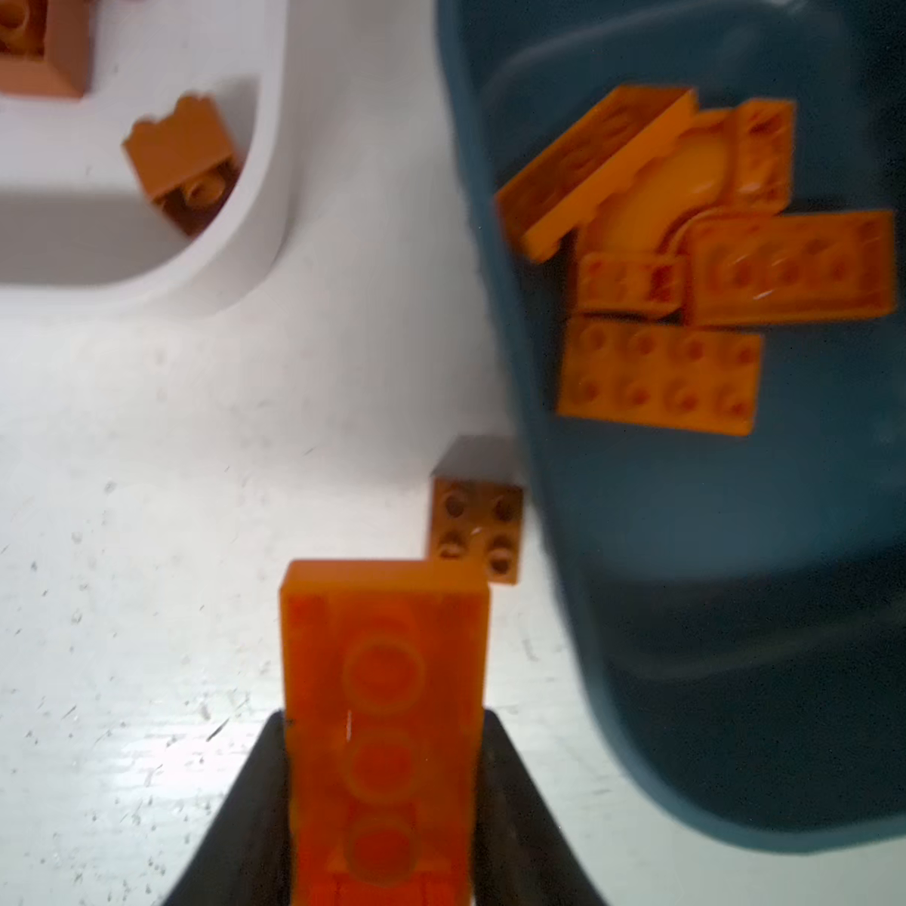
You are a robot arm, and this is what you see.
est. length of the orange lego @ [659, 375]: 6 cm
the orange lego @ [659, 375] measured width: 3 cm
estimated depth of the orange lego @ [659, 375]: 17 cm
